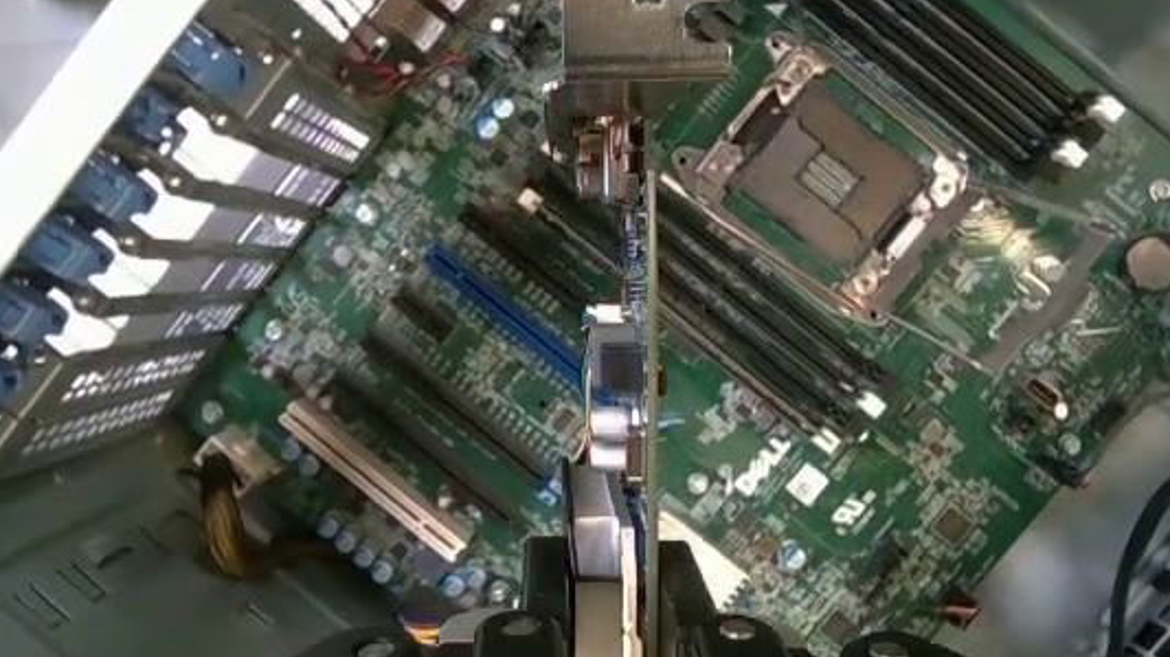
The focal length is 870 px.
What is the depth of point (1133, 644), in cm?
32.4
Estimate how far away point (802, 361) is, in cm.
32.3
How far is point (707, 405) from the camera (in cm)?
32.9
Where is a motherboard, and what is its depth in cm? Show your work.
Position in the image: (942, 260)
Endpoints: (400, 88), (1032, 518)
Apparent span = √((1032 − 400)² + (518 − 88)²) = 764 px
True span ≈ 29.1 cm
Distance from the camera = focal length × true span / apparent span = 870 × 29.1 / 764 = 33.1 cm
